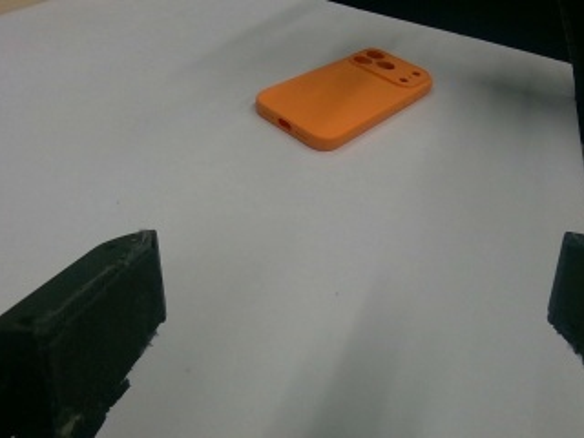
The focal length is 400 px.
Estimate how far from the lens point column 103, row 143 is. 24.9 cm.
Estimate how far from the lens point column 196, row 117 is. 27.7 cm.
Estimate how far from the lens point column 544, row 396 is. 15.8 cm.
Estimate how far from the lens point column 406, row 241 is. 21.2 cm.
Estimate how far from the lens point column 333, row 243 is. 20.7 cm.
